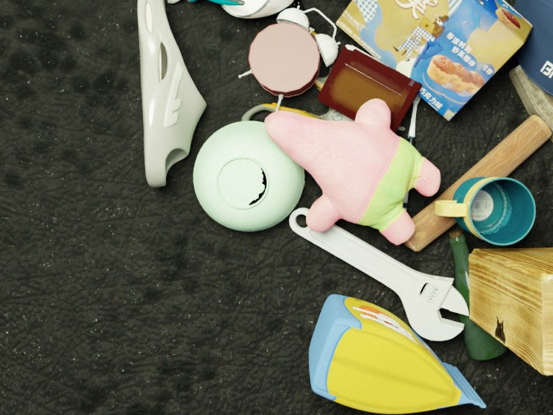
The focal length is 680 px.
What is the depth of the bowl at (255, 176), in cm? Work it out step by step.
Edges: (193, 176), (305, 176)
Real size ~ 14.6 cm
Size in pixels = 305 - 193 = 112 px
Depth = focal length * real size / size in pixels = 680 * 14.6 / 112 = 88.6 cm
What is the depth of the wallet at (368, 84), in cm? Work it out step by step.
Edges: (330, 70), (406, 113)
Real size ~ 11.7 cm
Size in pixels = sqrt((406 - 330)**2 + (113 - 70)**2) = 87 px
Depth = focal length * real size / size in pixels = 680 * 11.7 / 87 = 91.4 cm
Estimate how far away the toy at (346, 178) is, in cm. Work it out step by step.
Edges: (265, 118), (411, 236)
Real size ~ 23.9 cm
Size in pixels = sqrt((411 - 265)**2 + (236 - 118)**2) = 188 px
Depth = focal length * real size / size in pixels = 680 * 23.9 / 188 = 86.4 cm
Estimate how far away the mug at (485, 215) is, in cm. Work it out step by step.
Edges: (435, 212), (536, 212)
Real size ~ 12.9 cm
Size in pixels = 536 - 435 = 101 px
Depth = focal length * real size / size in pixels = 680 * 12.9 / 101 = 86.9 cm
